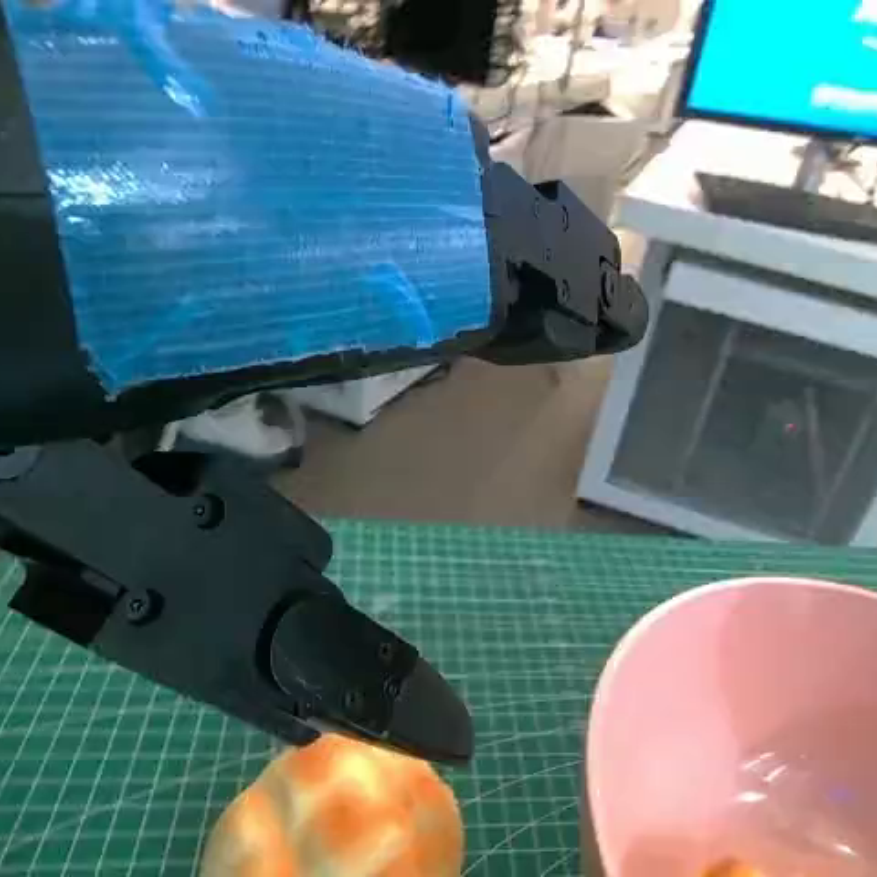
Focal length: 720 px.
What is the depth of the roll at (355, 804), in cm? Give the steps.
Physical size ≈ 7.1 cm
Edge pixels: (229, 804), (457, 804)
Apparent size = 457 - 229 = 228 px
Distance from the camera = focal length × physical size / apparent size = 720 × 7.1 / 228 = 22.4 cm
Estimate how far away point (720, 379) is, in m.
1.15
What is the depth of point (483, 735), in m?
0.29
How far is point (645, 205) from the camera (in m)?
0.94
